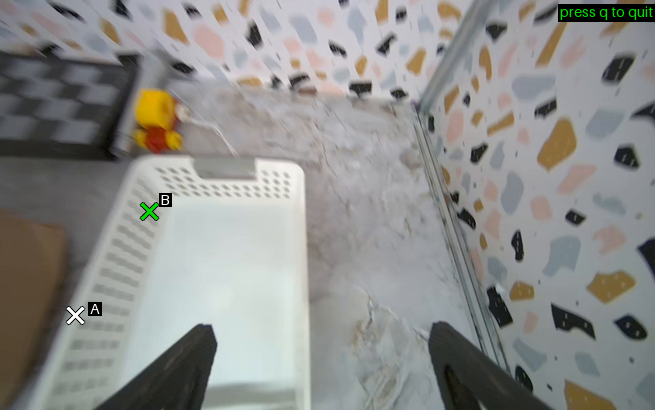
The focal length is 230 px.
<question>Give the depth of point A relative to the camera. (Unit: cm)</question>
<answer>20.1 cm</answer>
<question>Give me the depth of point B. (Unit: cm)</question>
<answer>30.2 cm</answer>
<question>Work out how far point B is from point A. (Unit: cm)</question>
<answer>13.1 cm</answer>
